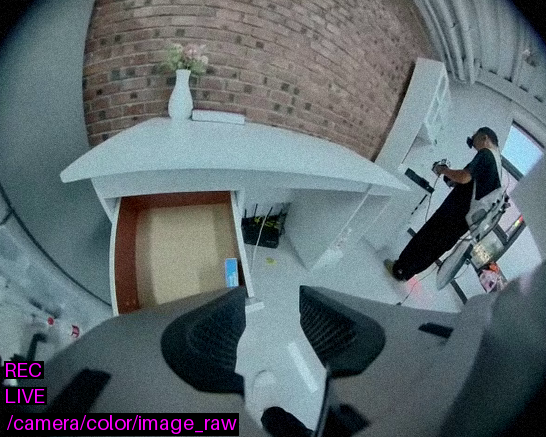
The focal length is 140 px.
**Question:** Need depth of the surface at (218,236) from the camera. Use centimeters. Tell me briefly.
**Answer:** Somewhere near 40.9 centimeters.

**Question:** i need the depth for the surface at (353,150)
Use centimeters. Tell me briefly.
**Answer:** Looks like 116.2 centimeters.

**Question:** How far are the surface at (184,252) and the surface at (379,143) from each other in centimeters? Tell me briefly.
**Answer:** roughly 188.7 centimeters

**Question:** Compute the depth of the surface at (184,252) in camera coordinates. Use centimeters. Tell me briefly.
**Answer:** Around 35.7 centimeters.

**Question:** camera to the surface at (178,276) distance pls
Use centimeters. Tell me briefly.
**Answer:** Roughly 32.6 centimeters.

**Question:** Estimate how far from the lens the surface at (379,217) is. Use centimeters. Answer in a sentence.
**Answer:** The depth is 132.3 centimeters.

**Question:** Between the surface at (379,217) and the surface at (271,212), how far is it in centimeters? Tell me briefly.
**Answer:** ~117.4 centimeters

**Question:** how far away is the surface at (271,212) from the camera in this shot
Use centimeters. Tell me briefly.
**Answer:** Somewhere near 112.0 centimeters.

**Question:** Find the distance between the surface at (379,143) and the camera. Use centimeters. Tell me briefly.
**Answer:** Looks like 122.8 centimeters.

